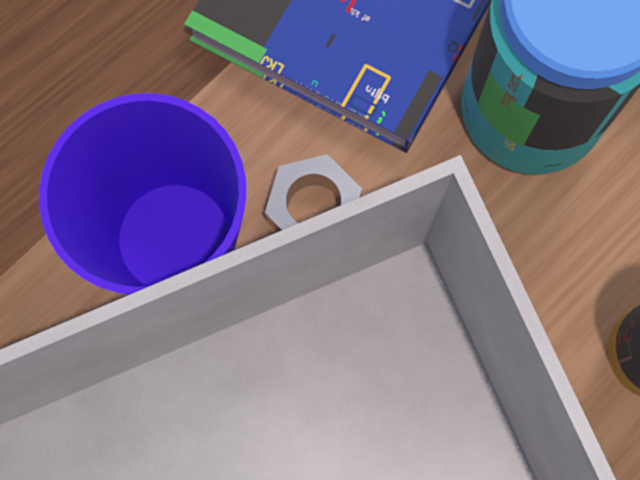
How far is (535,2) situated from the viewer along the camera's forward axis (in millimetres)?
396

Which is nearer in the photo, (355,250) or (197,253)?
(355,250)

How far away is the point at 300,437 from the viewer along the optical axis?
0.485 metres

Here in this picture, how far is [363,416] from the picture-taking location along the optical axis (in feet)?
1.597

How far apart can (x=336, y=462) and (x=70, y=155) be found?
0.573 ft

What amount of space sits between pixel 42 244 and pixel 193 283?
152 millimetres

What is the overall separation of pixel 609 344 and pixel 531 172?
0.278 ft

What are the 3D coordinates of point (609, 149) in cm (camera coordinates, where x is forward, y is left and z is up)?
(51.4, -13.5, 4.2)

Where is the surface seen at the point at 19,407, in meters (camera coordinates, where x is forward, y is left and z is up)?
(0.467, 0.127, -0.071)

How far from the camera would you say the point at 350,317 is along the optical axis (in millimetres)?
496

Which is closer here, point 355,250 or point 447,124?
point 355,250

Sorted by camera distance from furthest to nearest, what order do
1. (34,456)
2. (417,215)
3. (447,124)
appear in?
(447,124), (34,456), (417,215)

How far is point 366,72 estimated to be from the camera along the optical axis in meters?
0.503

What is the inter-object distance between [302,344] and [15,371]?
0.141 meters

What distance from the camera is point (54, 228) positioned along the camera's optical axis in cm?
42.3

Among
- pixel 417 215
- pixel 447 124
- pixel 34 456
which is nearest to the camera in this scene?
pixel 417 215

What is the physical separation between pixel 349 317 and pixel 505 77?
0.135 m

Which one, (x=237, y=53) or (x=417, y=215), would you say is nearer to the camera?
(x=417, y=215)

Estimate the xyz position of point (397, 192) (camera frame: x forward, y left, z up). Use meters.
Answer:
(0.387, -0.027, 0.017)

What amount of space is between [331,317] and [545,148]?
0.120 meters

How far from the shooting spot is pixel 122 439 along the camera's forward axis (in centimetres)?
48.6

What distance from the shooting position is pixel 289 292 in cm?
47.7

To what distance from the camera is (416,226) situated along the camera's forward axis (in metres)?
0.455
